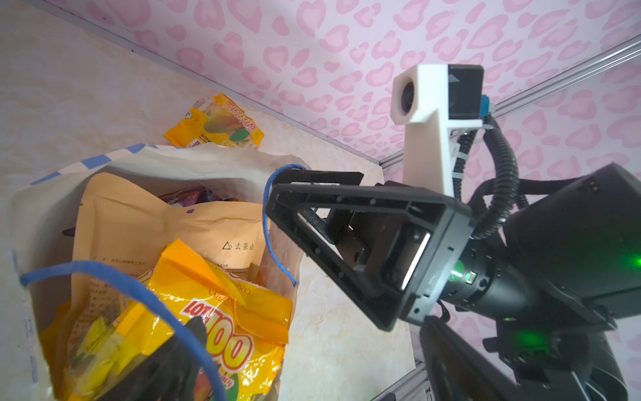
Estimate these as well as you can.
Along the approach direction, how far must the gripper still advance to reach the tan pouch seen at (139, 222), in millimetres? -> 116mm
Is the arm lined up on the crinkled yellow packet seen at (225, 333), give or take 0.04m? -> No
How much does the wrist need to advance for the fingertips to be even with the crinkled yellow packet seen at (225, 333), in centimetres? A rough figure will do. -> 5cm
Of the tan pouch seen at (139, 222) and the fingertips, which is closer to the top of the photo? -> The tan pouch seen at (139, 222)
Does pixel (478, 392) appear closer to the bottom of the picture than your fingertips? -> Yes
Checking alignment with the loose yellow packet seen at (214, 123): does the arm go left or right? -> Left
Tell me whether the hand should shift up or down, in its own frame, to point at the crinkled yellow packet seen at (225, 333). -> Down
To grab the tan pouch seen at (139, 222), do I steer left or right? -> Left
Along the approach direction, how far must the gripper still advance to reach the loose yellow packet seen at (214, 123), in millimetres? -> 387mm
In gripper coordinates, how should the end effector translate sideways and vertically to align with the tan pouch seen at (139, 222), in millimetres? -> 158mm left, 22mm down
